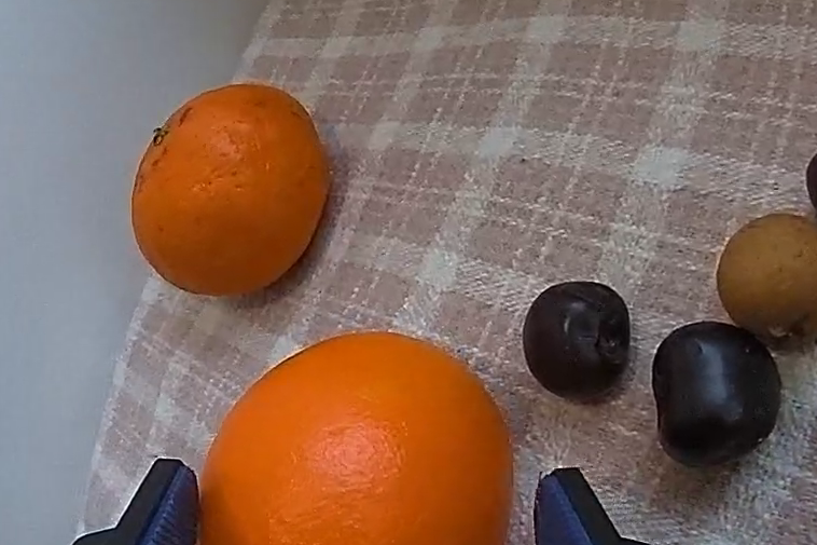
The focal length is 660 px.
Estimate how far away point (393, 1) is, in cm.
23.4
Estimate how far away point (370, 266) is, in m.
0.198
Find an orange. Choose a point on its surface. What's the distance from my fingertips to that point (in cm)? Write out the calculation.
Where the fingertips would meet: pixel (366, 489), depth ≈ 12.9 cm
Orange: pixel (233, 182), depth ≈ 19.2 cm
Forward = object depth − fingertip depth = 19.2 − 12.9 = 6.3 cm
Right of the fingertips ≈ -3.9 cm
Down from the fingertips ≈ -7.3 cm
Distance = √(forward² + right² + down²) = √(6.3² + (-3.9)² + (-7.3)²) = 10.4 cm
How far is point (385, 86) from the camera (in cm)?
22.0
